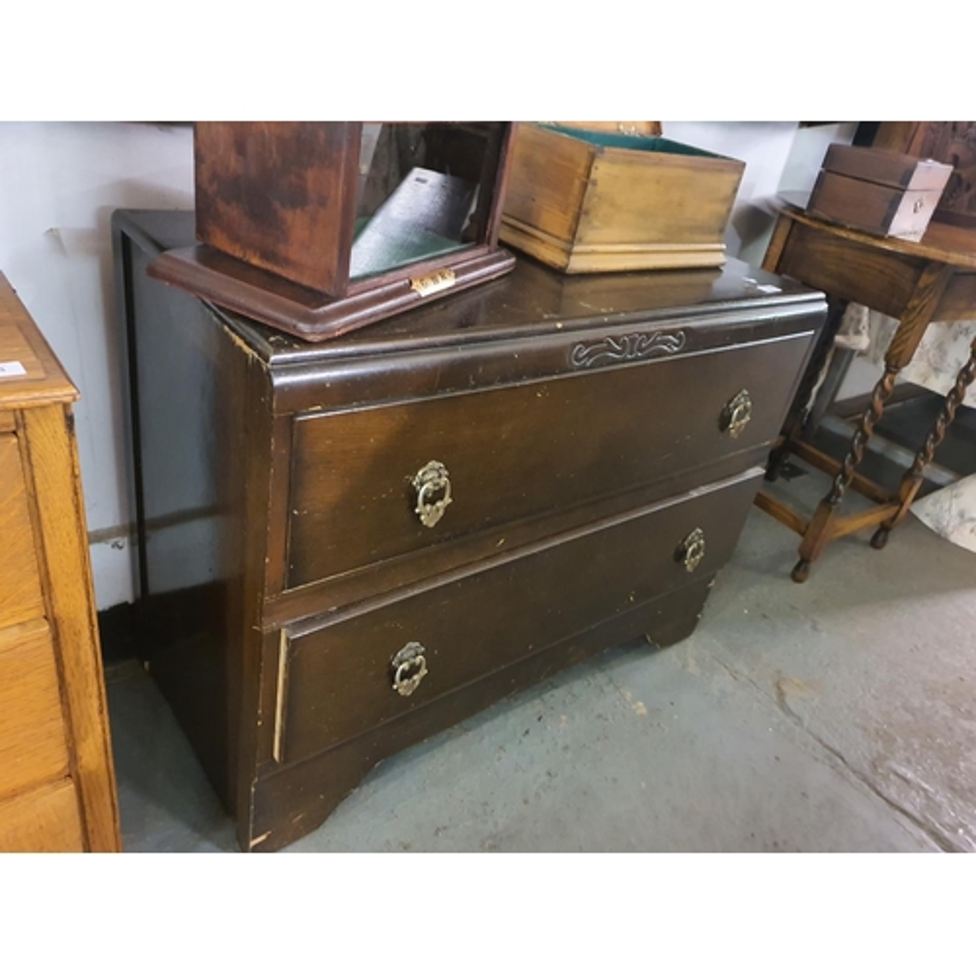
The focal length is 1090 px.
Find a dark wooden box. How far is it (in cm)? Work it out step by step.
Location: (879, 190)
Edge pixels: (814, 186), (939, 196)
Span in the image = sqrt((939 - 814)^2 + (196 - 186)^2) = 125 px
Actual span ≈ 25.6 cm
Depth = focal length * actual span / span in the image = 1090 * 25.6 / 125 = 223.2 cm
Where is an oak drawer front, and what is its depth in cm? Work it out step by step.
Location: (522, 451)
Edge pixels: (291, 510), (795, 377)
Span in the image = sqrt((795 - 291)^2 + (510 - 377)^2) = 521 px
Actual span ≈ 73.1 cm
Depth = focal length * actual span / span in the image = 1090 * 73.1 / 521 = 152.9 cm
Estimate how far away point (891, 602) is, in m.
2.641
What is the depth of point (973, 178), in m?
2.417
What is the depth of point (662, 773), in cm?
201.0
